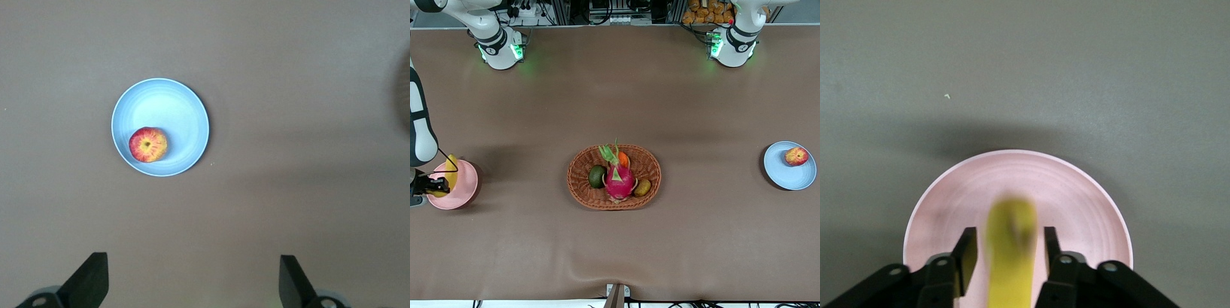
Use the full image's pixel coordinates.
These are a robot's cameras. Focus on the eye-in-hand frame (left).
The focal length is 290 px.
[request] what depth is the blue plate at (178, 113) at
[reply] The blue plate at (178, 113) sits about 60.7 cm away.
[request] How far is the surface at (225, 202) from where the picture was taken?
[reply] Approximately 64.1 cm.
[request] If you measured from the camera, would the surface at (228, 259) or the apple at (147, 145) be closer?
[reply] The apple at (147, 145) sits closer.
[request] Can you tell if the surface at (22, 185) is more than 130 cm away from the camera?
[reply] nope
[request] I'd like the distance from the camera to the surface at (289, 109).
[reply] It's about 59.7 cm away.
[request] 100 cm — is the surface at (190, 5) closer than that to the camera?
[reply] yep
